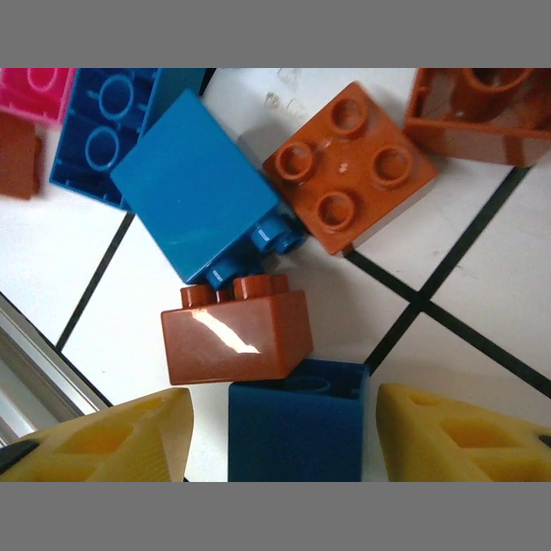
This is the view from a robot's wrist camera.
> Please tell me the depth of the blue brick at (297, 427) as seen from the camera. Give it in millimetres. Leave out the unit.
76
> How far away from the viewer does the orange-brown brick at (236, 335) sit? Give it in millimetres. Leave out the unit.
81
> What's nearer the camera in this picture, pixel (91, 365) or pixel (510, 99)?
pixel (510, 99)
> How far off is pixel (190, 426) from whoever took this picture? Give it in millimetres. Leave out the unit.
92
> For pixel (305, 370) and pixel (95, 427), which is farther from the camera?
pixel (305, 370)
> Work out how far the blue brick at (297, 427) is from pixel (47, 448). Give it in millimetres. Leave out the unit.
49
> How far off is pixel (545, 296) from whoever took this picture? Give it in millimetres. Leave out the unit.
88
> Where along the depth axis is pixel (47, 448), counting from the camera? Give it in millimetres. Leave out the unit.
62
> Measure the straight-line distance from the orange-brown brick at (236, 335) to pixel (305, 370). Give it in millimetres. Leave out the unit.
28
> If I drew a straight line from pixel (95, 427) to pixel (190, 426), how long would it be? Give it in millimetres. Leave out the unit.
27
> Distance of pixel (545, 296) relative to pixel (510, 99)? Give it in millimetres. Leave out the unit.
49
